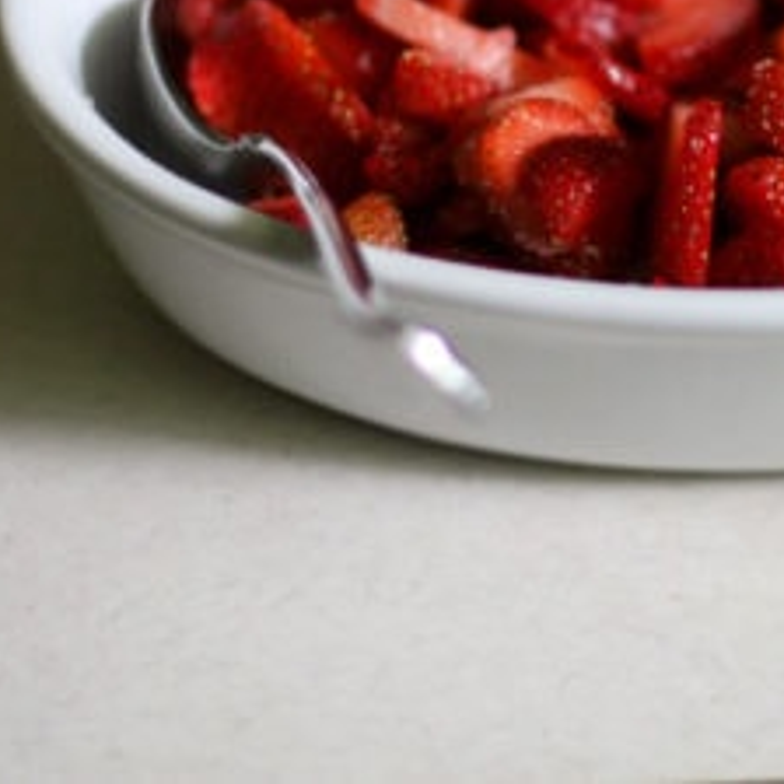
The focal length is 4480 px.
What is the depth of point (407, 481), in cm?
71.8
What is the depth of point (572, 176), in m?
0.72
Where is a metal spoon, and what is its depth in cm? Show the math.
Location: (316, 215)
Endpoints: (138, 8), (484, 411)
Apparent span = √((484 - 138)² + (411 - 8)²) = 531 px
Actual span ≈ 8.1 cm
Distance from the camera = focal length × actual span / apparent span = 4480 × 8.1 / 531 = 68.3 cm
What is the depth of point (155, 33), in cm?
76.7
